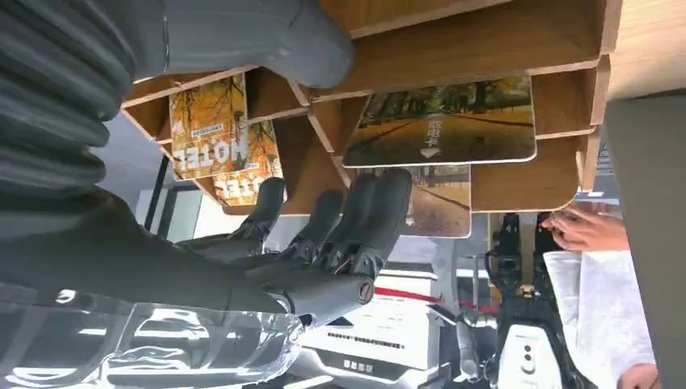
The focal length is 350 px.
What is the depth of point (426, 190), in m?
0.154
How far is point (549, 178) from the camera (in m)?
0.143
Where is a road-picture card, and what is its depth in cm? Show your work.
Position in the image: (463, 123)
Edge pixels: (357, 128), (533, 118)
Size in the image = sqrt((533 - 357)^2 + (128 - 118)^2) = 176 px
Real size ≈ 5.2 cm
Distance = focal length * real size / size in the image = 350 * 5.2 / 176 = 10.3 cm
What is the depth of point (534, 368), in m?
1.585
